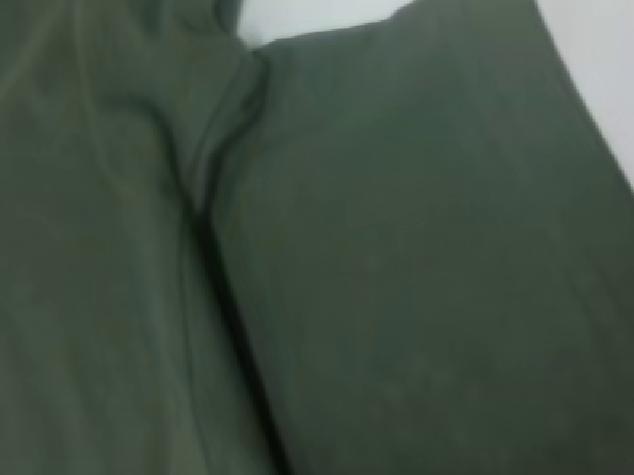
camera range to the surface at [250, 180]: 9 in
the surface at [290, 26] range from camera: 10 in
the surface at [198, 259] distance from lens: 9 in
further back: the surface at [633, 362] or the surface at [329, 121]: the surface at [329, 121]
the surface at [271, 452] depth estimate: 9 in
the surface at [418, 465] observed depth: 8 in
